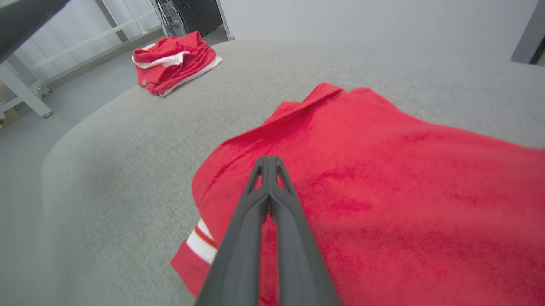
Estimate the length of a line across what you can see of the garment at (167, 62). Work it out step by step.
Actual size: about 15.1 cm
Edge pixels: (138, 79), (205, 41)
Size in the image = sqrt((205 - 138)^2 + (79 - 41)^2) = 77 px
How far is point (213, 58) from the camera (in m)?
0.372
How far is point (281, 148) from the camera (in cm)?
13.9
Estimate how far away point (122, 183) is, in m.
0.215
